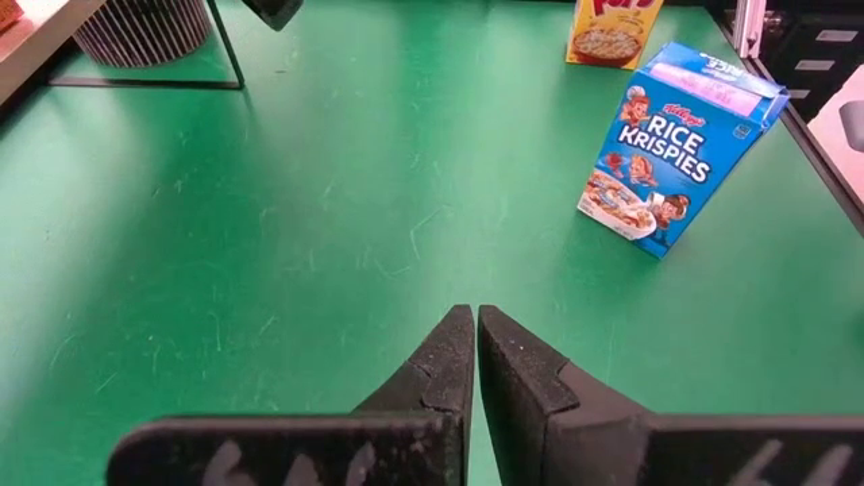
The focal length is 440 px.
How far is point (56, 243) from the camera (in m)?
0.313
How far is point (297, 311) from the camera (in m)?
0.285
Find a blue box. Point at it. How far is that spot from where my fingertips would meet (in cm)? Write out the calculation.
Where the fingertips would meet: pixel (476, 323), depth ≈ 11.0 cm
Blue box: pixel (682, 150), depth ≈ 25.3 cm
Forward = object depth − fingertip depth = 25.3 − 11.0 = 14.3 cm
Right of the fingertips ≈ 13.3 cm
Down from the fingertips ≈ -7.5 cm
Straight-line distance = √(forward² + right² + down²) = √(14.3² + 13.3² + (-7.5)²) = 20.9 cm
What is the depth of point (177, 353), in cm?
26.7
